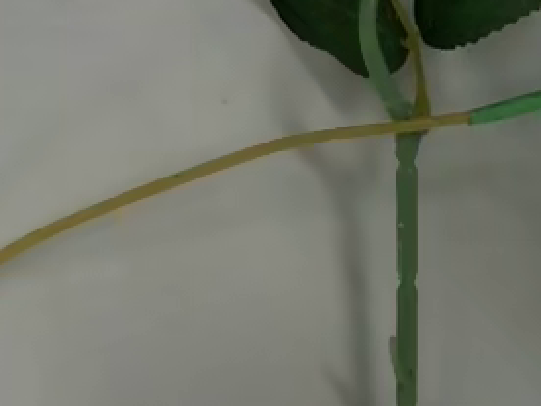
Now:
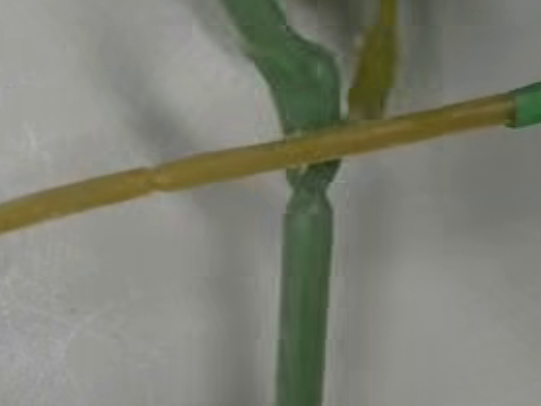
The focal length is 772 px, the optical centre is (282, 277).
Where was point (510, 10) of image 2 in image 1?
[454, 82]
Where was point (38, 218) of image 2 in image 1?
[241, 169]
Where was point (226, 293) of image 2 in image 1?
[325, 211]
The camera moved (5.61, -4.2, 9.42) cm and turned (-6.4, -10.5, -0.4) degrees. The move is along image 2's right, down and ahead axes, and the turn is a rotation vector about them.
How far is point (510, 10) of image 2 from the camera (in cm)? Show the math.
Same point in image 1: (454, 82)
Lens distortion: small
Corrected for the turn = (454, 82) rotated by (6.4, 10.5, 0.4) degrees = (622, -27)
Parallax in x = 622 - 510 = 112 px
Pixels from centre = 622 - 282 = 340 px
Depth = (focal length * move right - pixels from centre * move ahead) / parallax = (772 * 5.61 - 340 * 9.42) / 112 = (4330.92 - 3202.8) / 112 = 1128.12 / 112 = 10.1 cm
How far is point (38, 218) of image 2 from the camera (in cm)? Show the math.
Same point in image 1: (241, 169)
Lens distortion: small
Corrected for the turn = (241, 169) rotated by (6.4, 10.5, 0.4) degrees = (385, 78)
Parallax in x = 385 - 38 = 347 px
Pixels from centre = 385 - 282 = 103 px
Depth = (focal length * move right - pixels from centre * move ahead) / parallax = (772 * 5.61 - 103 * 9.42) / 347 = (4330.92 - 970.26) / 347 = 3360.66 / 347 = 9.7 cm
